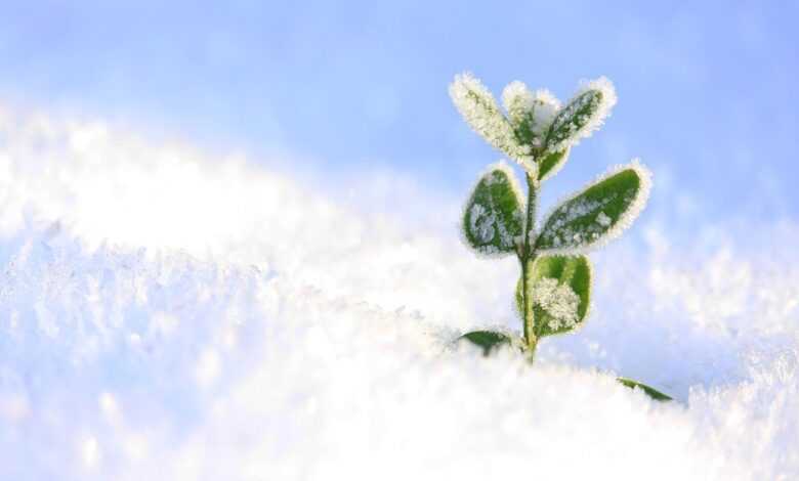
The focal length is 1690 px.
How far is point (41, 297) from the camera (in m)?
0.24
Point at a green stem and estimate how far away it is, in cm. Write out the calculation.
Pixel: (528, 264)
Opposite edges: (530, 176), (530, 356)
Size in the image = 356 - 176 = 180 px
True size ~ 3.2 cm
Depth = focal length * true size / size in the image = 1690 * 3.2 / 180 = 30.0 cm
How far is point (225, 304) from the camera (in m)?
0.23
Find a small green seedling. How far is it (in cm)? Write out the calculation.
Pixel: (563, 224)
Opposite edges: (520, 83), (625, 384)
Size in the image = sqrt((625 - 520)**2 + (384 - 83)**2) = 319 px
True size ~ 5.7 cm
Depth = focal length * true size / size in the image = 1690 * 5.7 / 319 = 30.2 cm
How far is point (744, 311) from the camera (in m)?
0.36
